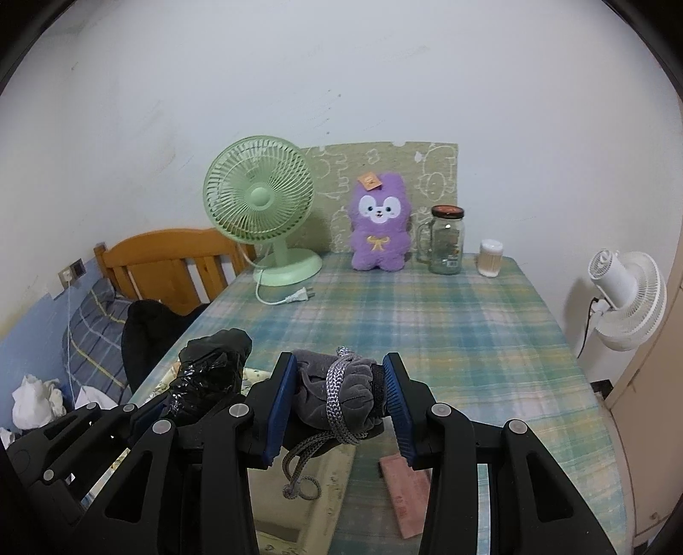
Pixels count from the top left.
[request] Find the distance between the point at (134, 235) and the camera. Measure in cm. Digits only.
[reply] 80.8
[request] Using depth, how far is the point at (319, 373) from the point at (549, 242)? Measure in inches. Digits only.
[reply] 29.9
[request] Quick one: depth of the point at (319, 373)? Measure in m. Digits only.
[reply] 0.115
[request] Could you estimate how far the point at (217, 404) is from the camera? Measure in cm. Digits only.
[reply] 11.3
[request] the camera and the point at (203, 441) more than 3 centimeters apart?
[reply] yes
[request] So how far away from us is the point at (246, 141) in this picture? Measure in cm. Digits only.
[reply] 39.2
